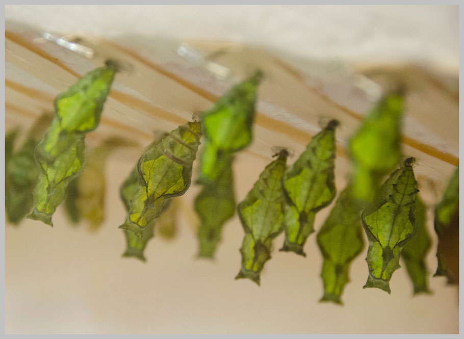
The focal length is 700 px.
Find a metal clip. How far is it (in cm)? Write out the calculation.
Location: (202, 61)
Edges: (178, 47), (229, 75)
Span in the image = sqrt((229 - 178)^2 + (75 - 47)^2) = 58 px
True span: about 1.3 cm
Depth = focal length * true span / span in the image = 700 * 1.3 / 58 = 15.7 cm
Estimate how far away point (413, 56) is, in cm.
13.6
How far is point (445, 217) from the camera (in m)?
0.178
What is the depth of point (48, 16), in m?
0.158
